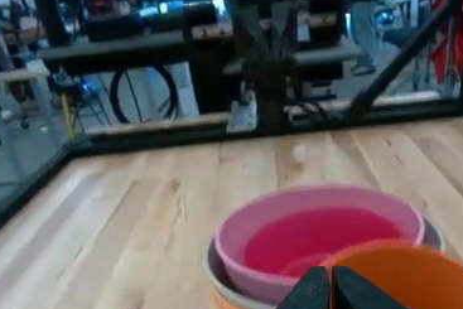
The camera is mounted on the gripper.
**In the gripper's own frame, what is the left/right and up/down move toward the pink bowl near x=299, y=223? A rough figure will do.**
The in-plane displacement from the gripper axis to the pink bowl near x=299, y=223 amounts to 1 cm to the left and 8 cm down.

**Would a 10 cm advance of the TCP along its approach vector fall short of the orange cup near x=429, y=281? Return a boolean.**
false

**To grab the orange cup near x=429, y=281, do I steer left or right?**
For the orange cup near x=429, y=281, it's right.

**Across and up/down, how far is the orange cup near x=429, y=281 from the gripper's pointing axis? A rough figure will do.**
It's 5 cm to the right and 4 cm down in the gripper's frame.

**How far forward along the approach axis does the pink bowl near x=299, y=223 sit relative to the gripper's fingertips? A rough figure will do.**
That'd be 24 cm.

